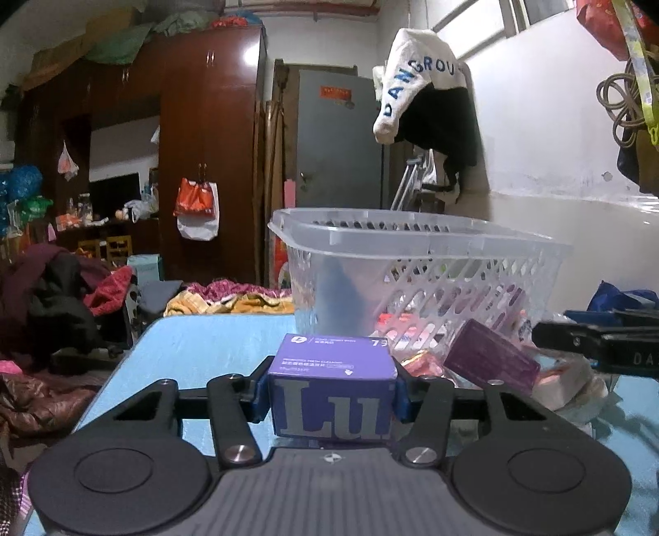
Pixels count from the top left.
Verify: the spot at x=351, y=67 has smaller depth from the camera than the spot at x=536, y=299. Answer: Nope
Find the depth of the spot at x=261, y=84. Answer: 216 cm
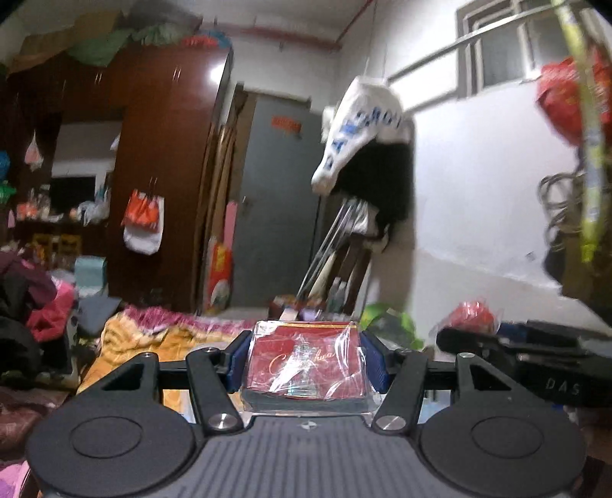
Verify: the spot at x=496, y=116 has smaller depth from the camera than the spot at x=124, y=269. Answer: Yep
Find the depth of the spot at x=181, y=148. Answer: 197 cm
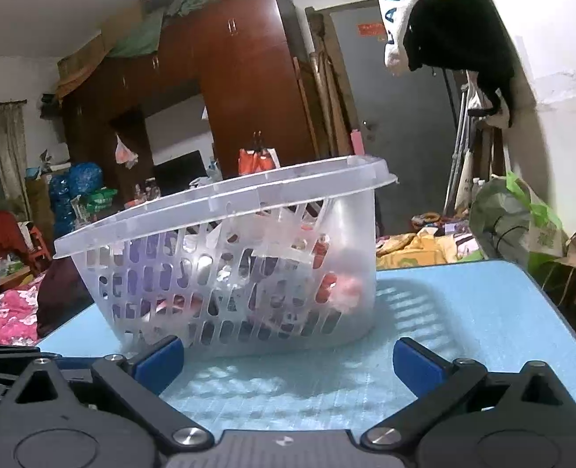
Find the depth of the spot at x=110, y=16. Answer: 249 cm
